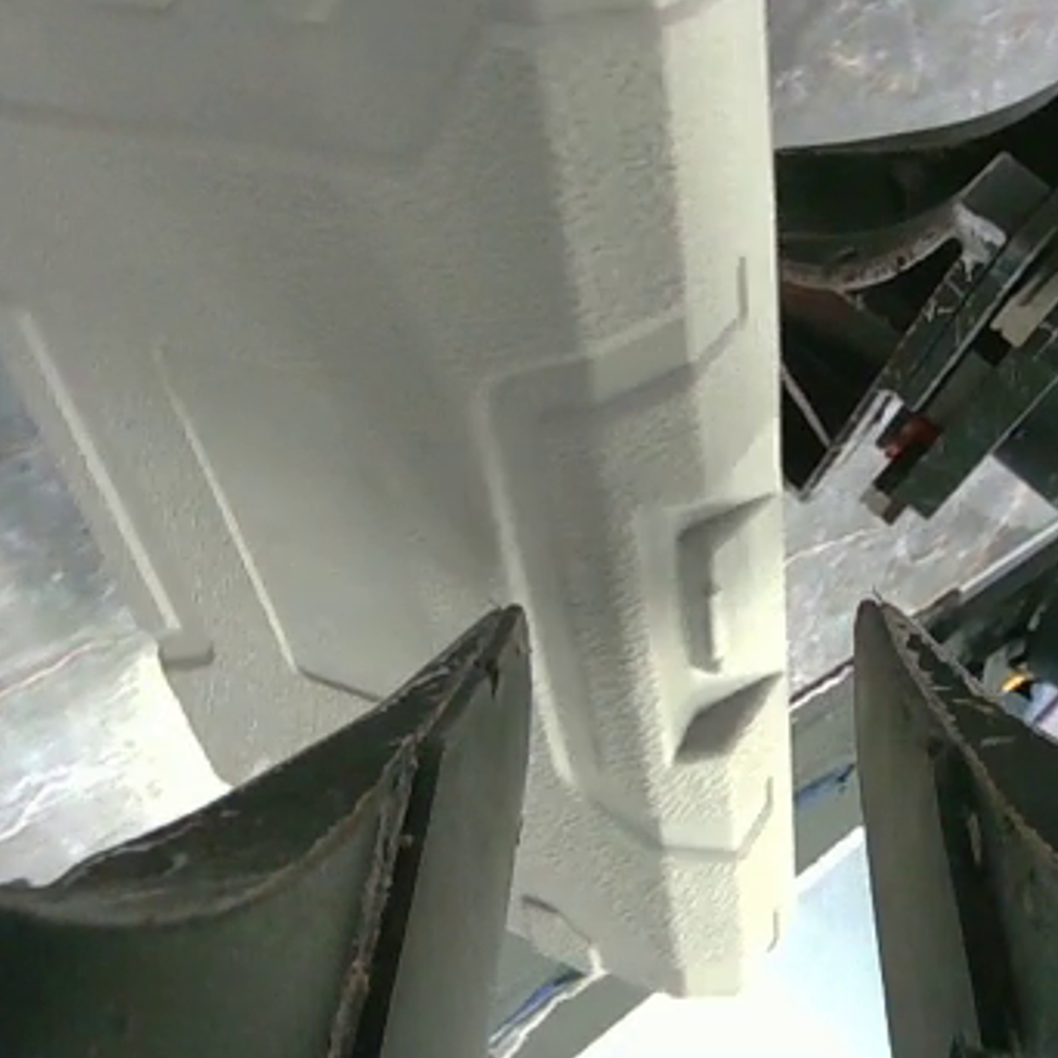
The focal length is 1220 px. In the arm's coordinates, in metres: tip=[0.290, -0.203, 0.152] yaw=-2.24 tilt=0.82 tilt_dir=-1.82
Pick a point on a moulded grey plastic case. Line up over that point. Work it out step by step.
Moulded grey plastic case: pixel (310, 72)
Going straight down, the gripper lands at: (651, 606)
Offset right in the picture ≈ -0.019 m
Offset up in the picture ≈ 0.065 m
Picture right, in the arm's axes = (cos(yaw), sin(yaw)) = (cos(-2.24), sin(-2.24)) = (-0.620, -0.784)
Picture up, in the arm's axes = (-sin(yaw), cos(yaw)) = (0.784, -0.620)
Move = offset right × picture right + offset up × picture up = -0.019 × (-0.620, -0.784) + 0.065 × (0.784, -0.620) = (0.063, -0.025) m
Goal = tip + move = (0.290, -0.203) + (0.063, -0.025) = (0.353, -0.228) m
Length of the move = √(0.063² + (-0.025)²) = 0.068 m
Lined up to begin with (within 0.02 m)? 0.068 ≥ 0.02, so no
